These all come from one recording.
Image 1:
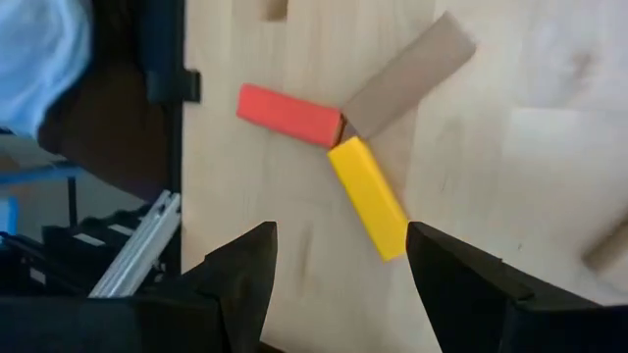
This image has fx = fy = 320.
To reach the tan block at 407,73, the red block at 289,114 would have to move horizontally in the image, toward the right.
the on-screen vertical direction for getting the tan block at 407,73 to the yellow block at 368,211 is down
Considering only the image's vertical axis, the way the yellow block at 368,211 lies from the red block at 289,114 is down.
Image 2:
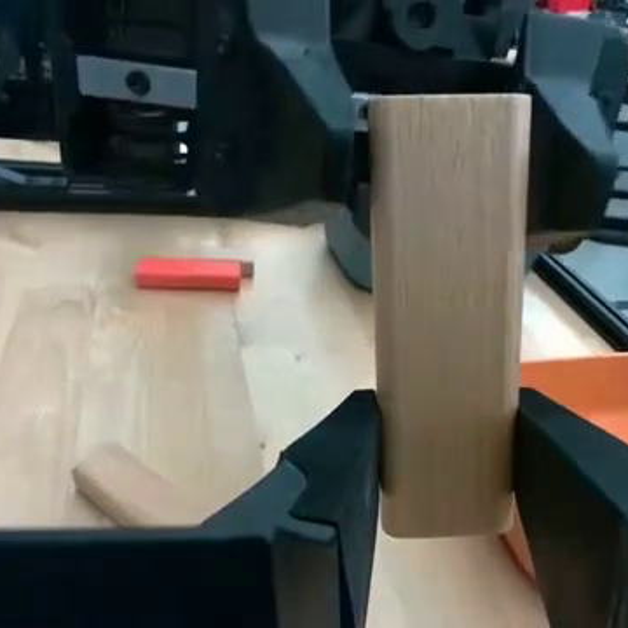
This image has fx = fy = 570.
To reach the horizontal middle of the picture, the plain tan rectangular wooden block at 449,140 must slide left.
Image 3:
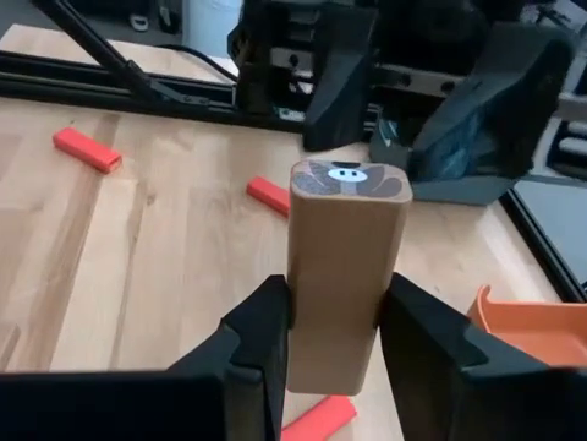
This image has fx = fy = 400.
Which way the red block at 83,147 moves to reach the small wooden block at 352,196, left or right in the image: right.
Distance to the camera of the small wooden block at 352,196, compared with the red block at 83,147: closer.
